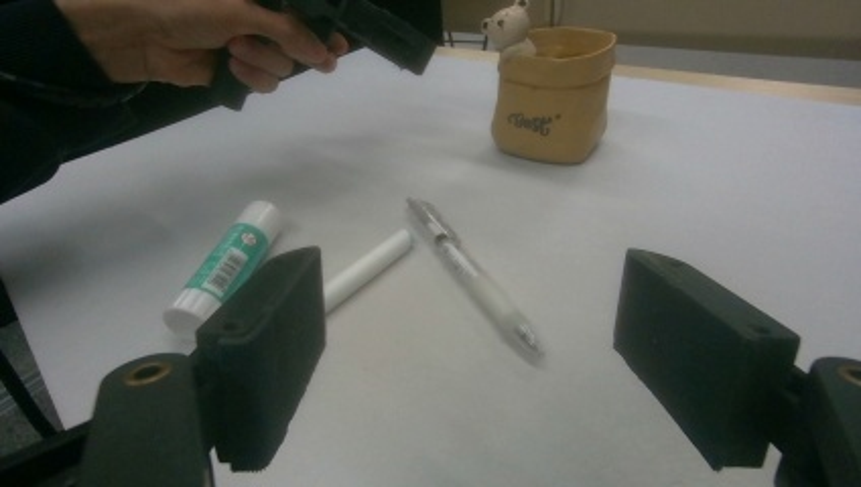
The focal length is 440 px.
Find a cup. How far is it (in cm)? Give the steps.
Location: (553, 92)
Opposite edges: (497, 88), (606, 100)
Size in pixels = sqrt((606 - 497)**2 + (100 - 88)**2) = 110 px
Actual size ~ 7.4 cm
Depth = focal length * actual size / size in pixels = 440 * 7.4 / 110 = 29.6 cm
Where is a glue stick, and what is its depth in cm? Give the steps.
Location: (222, 266)
Opposite edges: (175, 334), (276, 207)
Size in pixels = sqrt((276 - 175)**2 + (334 - 207)**2) = 162 px
Actual size ~ 9.6 cm
Depth = focal length * actual size / size in pixels = 440 * 9.6 / 162 = 26.1 cm
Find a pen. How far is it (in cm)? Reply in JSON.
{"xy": [472, 274], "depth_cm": 23.0}
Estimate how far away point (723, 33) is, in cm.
132.9
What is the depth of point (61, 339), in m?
0.240
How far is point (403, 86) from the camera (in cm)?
50.6
